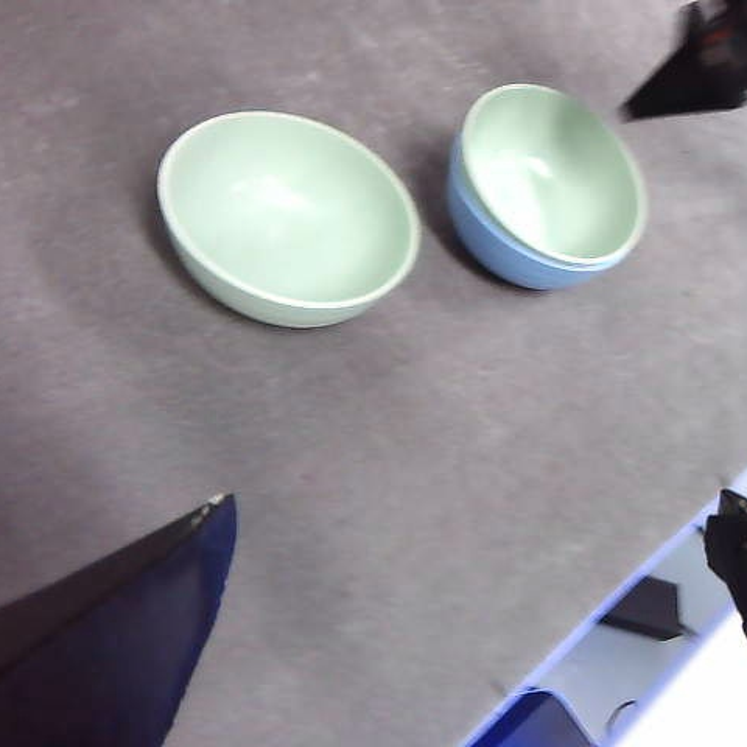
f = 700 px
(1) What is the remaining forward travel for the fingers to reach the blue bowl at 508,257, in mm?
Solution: ~340 millimeters
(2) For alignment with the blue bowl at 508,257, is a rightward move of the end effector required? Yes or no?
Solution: yes
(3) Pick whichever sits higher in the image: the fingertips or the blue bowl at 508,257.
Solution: the blue bowl at 508,257
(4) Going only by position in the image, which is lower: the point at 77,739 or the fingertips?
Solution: the point at 77,739
